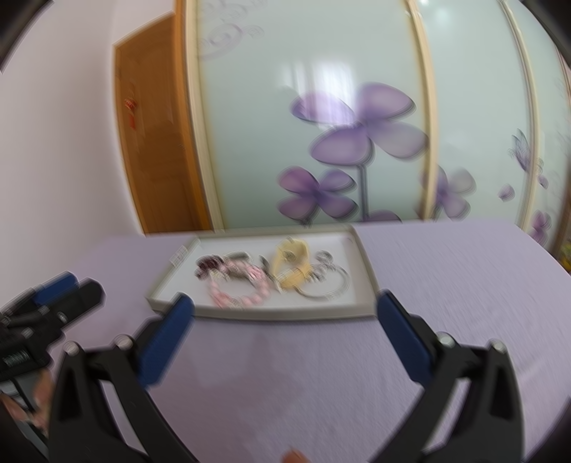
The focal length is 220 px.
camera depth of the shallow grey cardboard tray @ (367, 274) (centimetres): 30
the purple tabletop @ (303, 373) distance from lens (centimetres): 18
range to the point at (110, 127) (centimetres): 128
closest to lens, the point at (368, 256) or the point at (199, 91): point at (368, 256)
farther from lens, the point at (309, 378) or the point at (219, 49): point at (219, 49)
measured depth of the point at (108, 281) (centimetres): 34
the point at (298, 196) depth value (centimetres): 81
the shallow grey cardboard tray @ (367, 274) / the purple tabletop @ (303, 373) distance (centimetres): 18
